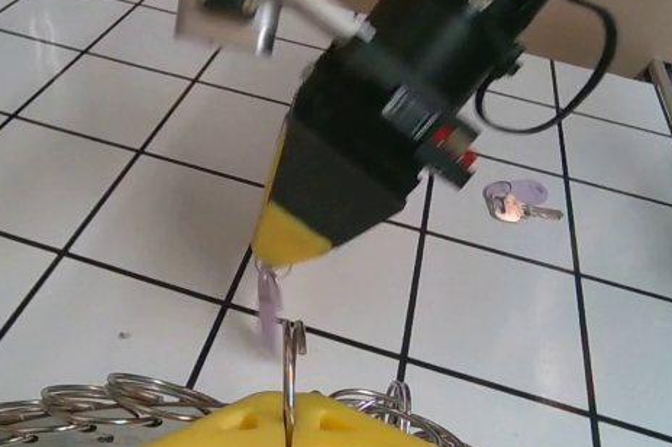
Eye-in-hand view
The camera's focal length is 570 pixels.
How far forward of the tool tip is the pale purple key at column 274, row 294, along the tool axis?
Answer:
Something like 18.3 cm.
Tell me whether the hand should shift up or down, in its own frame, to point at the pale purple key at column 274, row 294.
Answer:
Move down.
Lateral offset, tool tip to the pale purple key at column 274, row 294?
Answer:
0.6 cm left or so.
